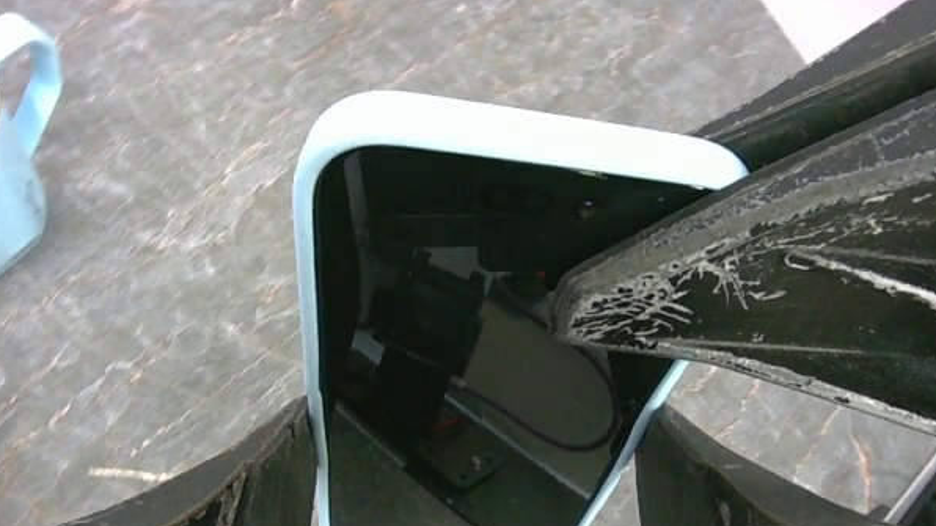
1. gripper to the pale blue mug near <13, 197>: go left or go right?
Left.
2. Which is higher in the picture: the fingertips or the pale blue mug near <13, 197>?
The pale blue mug near <13, 197>.
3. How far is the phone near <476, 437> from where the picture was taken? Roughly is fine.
137 millimetres.
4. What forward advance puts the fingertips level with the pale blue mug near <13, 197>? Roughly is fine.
145 millimetres.
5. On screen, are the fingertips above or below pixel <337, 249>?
Below.
